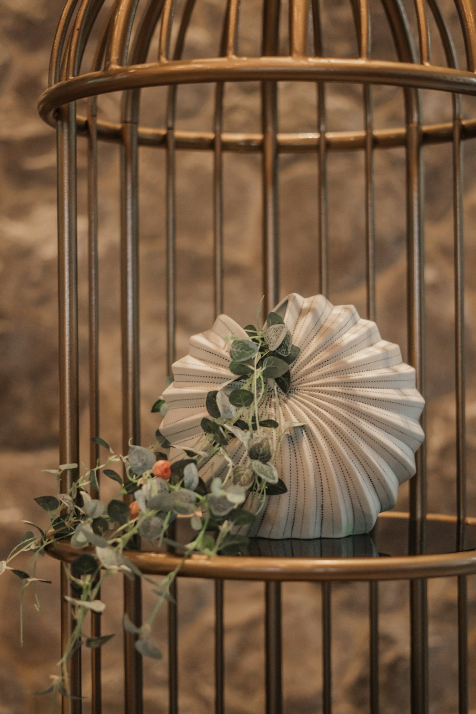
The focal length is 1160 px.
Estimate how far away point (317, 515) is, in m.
1.009
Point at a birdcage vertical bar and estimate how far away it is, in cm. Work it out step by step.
Position in the image: (92, 358)
Edges: (92, 101), (96, 709)
Apparent size = √((96 − 92)² + (709 − 101)²) = 608 px
True size ≈ 58.4 cm
Distance = focal length × true size / apparent size = 1160 × 58.4 / 608 = 111.4 cm
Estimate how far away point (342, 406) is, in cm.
102.1
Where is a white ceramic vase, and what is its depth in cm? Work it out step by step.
Position in the image: (332, 413)
Edges: (205, 332), (398, 484)
Apparent size = √((398 − 205)² + (484 − 332)²) = 246 px
True size ≈ 21.9 cm
Distance = focal length × true size / apparent size = 1160 × 21.9 / 246 = 103.3 cm
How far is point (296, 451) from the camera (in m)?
1.008
